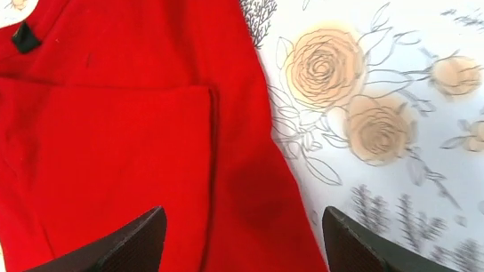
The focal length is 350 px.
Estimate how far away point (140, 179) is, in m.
0.211
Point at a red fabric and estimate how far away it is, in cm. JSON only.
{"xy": [136, 111], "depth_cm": 20.8}
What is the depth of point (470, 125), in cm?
14.4
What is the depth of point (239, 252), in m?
0.189
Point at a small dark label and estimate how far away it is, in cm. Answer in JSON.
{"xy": [26, 41], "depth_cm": 24.6}
